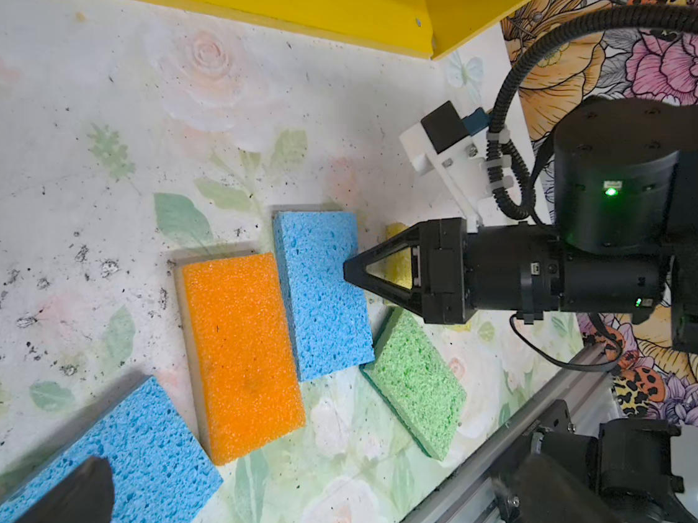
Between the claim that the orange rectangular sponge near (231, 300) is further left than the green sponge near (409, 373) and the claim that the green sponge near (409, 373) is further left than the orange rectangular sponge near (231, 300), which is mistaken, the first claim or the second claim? the second claim
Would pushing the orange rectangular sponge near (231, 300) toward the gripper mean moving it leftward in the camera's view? no
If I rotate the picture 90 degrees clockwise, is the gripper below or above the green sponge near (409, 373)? above
